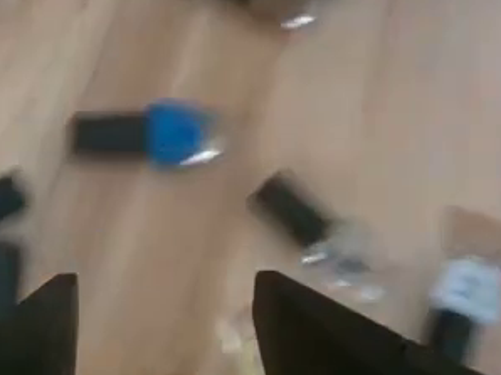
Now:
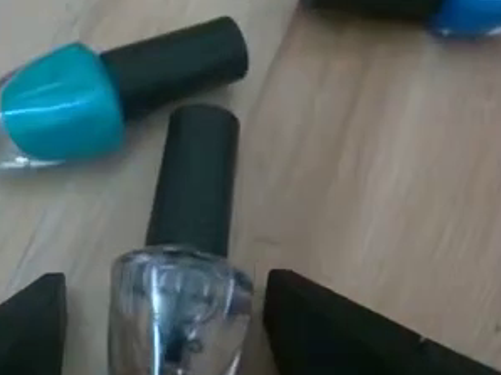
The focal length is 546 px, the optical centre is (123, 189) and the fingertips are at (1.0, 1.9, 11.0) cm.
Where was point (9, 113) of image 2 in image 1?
out of view
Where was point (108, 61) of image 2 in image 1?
out of view
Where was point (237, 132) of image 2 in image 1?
[18, 252]
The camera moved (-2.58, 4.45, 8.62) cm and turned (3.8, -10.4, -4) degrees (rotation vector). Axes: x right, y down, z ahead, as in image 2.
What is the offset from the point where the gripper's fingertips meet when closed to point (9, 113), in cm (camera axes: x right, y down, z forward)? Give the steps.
Same point in image 1: out of view, so can't triangulate
Depth ≈ 11.3 cm
Right of the camera = (x - centre x) · depth / focal length = (9 - 123) · 11.3 / 546 = -2.4 cm
Down from the camera = (y - centre y) · depth / focal length = (113 - 189) · 11.3 / 546 = -1.6 cm
From the fingertips = (right, down, depth) - fingertips = (-2.4, -1.6, 11.3) - (1.0, 1.9, 11.0) = (-3.4, -3.5, 0.3) cm
Between the fingers? no
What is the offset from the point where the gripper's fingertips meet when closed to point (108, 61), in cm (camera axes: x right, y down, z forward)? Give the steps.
Same point in image 1: out of view, so can't triangulate
Depth ≈ 11.8 cm
Right of the camera = (x - centre x) · depth / focal length = (108 - 123) · 11.8 / 546 = -0.3 cm
Down from the camera = (y - centre y) · depth / focal length = (61 - 189) · 11.8 / 546 = -2.8 cm
From the fingertips = (right, down, depth) - fingertips = (-0.3, -2.8, 11.8) - (1.0, 1.9, 11.0) = (-1.3, -4.7, 0.8) cm
Between the fingers? no
